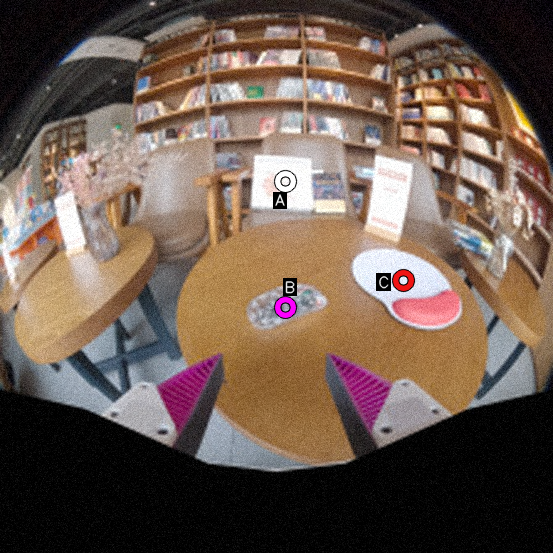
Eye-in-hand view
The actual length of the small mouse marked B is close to 109 mm.
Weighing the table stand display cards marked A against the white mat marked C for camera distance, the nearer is the white mat.
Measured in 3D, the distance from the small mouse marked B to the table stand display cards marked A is 873 mm.
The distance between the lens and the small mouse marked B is 293 mm.
